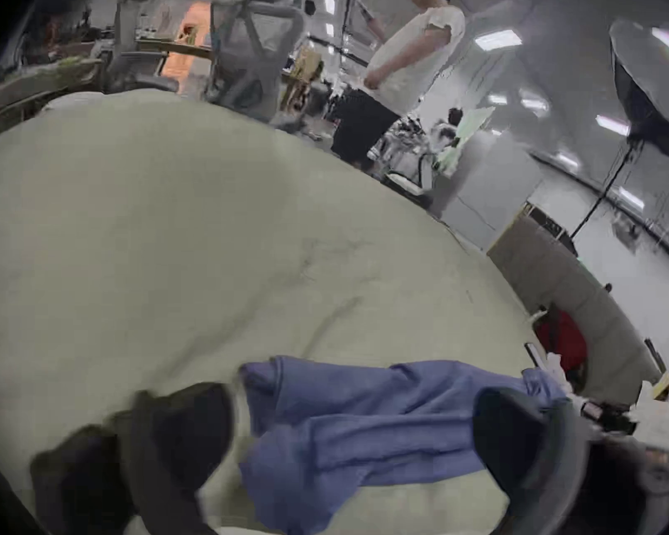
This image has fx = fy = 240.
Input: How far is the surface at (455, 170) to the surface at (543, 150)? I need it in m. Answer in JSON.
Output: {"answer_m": 5.85}
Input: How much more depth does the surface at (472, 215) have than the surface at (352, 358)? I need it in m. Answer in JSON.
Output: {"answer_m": 2.70}
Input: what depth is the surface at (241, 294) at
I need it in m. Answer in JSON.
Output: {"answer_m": 0.21}
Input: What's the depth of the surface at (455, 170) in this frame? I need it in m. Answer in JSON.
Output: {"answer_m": 3.06}
